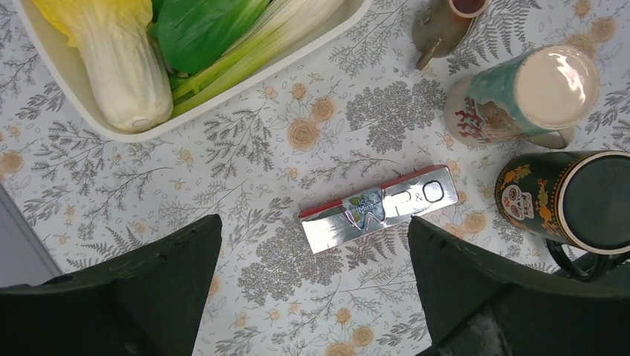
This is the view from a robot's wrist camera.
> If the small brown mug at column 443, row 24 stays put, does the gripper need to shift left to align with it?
No.
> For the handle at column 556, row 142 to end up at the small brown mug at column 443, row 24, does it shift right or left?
left
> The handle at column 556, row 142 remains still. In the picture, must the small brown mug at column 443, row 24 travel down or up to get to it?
down
